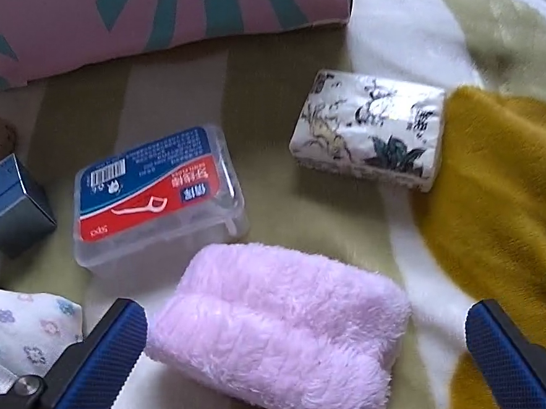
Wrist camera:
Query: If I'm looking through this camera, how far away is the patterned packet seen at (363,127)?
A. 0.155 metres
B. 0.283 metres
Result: A
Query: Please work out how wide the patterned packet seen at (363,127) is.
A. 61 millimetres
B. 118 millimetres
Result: A
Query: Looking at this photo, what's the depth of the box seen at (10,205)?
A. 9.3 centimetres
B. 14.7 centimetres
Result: B
